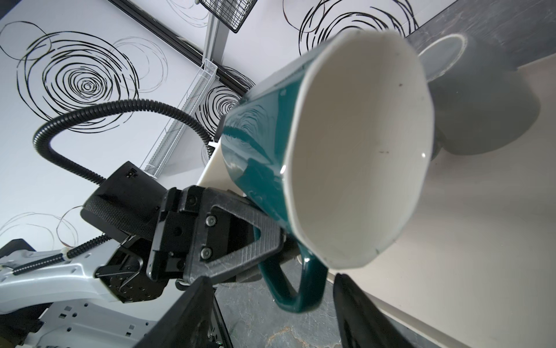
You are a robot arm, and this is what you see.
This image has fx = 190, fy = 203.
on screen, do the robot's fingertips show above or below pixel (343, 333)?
above
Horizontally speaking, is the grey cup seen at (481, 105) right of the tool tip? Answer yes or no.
yes
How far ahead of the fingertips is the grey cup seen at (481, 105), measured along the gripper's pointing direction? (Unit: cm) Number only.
12.3
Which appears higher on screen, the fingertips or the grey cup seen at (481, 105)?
the grey cup seen at (481, 105)
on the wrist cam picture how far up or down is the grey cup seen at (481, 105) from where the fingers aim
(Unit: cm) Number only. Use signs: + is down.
-6.0
